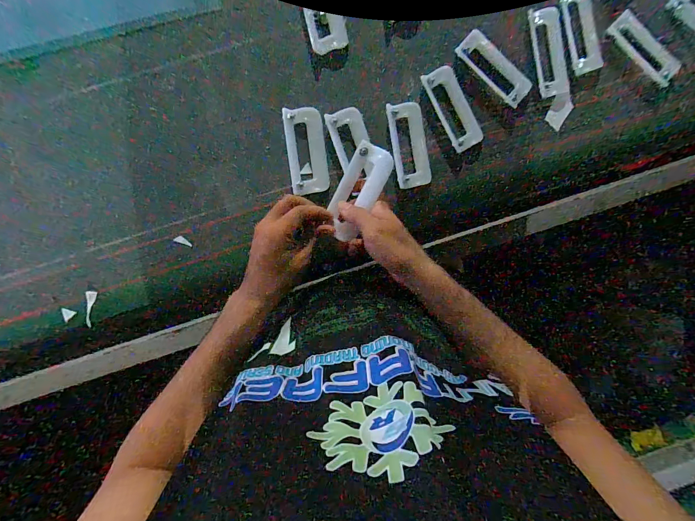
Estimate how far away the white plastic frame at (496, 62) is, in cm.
48.5
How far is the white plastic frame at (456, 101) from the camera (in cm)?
48.9
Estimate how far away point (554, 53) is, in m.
0.478
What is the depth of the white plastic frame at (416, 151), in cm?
49.1
